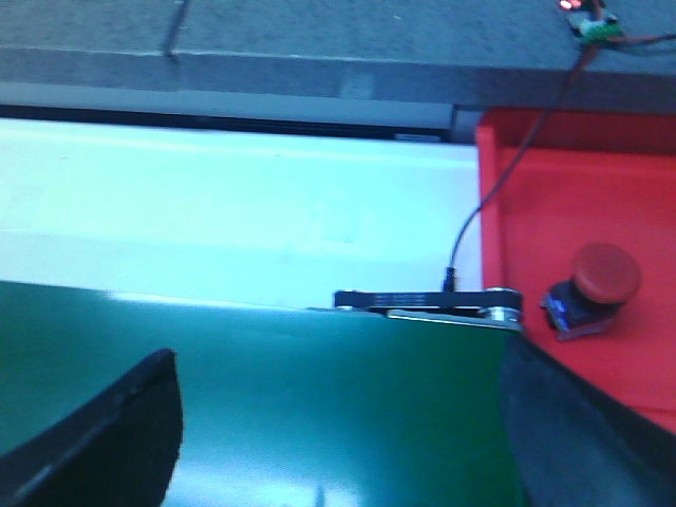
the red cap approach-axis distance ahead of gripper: 19 cm
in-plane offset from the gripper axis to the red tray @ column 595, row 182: right 21 cm / down 3 cm
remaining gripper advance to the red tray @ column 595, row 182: 32 cm
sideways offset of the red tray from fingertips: right 21 cm
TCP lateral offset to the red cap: right 16 cm
